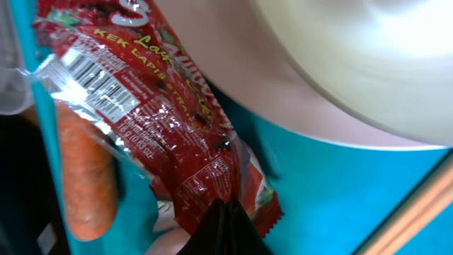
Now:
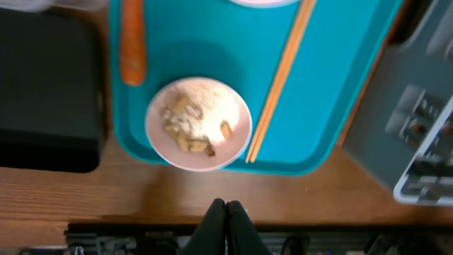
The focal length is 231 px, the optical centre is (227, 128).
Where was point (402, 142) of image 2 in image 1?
out of view
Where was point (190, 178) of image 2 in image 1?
out of view
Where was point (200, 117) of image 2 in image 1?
out of view
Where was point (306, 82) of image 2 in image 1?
out of view
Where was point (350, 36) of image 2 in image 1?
out of view
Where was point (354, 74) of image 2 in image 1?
out of view
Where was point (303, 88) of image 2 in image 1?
out of view
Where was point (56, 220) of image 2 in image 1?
out of view
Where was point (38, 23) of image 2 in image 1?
out of view
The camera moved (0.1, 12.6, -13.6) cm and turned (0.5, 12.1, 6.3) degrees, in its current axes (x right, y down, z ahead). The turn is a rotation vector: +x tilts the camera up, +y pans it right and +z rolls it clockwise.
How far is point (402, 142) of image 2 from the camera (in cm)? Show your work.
In image 1: out of view, so can't triangulate
Depth by eye ≈ 26.1 cm
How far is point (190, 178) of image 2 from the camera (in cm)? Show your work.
In image 1: out of view, so can't triangulate
Depth by eye ≈ 35.8 cm
